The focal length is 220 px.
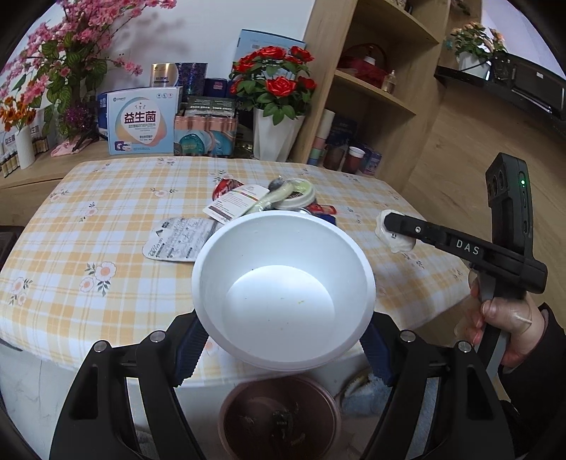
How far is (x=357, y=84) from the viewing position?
563 millimetres

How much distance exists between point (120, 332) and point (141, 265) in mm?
114

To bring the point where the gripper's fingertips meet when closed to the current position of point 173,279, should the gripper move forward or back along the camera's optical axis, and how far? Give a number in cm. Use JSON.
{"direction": "forward", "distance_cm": 15.0}

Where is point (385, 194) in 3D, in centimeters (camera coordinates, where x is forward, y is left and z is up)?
(74.7, -39.0, 15.4)

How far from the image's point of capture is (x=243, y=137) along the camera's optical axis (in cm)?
86.1

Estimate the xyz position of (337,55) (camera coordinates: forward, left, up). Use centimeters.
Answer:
(48.3, -17.1, 55.2)

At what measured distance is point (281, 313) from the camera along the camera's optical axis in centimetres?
11.5

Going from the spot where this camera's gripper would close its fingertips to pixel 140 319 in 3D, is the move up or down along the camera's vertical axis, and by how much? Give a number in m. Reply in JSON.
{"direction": "down", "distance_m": 0.073}

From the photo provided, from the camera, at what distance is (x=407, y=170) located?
847mm

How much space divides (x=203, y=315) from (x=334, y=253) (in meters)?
0.077

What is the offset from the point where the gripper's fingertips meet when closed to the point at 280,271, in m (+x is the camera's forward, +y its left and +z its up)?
(0.005, 0.000, 0.012)

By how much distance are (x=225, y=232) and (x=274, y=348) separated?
0.064m

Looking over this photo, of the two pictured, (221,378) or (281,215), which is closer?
(281,215)

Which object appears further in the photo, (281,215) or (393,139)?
(393,139)

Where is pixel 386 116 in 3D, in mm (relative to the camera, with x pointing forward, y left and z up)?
(824, -489, 554)

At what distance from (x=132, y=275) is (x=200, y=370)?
0.554 feet

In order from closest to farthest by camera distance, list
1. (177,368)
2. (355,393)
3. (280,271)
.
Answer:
(177,368), (280,271), (355,393)

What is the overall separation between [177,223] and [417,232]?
1.186ft

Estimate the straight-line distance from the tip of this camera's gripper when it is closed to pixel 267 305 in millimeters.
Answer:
15

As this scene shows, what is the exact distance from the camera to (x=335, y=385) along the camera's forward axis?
0.640 m

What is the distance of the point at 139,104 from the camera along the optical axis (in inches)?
19.98

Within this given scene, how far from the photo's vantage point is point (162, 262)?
29.7cm

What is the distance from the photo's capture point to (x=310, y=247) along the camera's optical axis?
0.425 ft

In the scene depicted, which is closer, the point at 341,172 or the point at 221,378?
the point at 221,378

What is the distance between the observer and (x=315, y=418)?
16.71 inches

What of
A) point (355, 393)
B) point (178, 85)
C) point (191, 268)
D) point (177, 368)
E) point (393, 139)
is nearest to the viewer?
point (177, 368)

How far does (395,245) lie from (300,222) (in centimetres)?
13.6
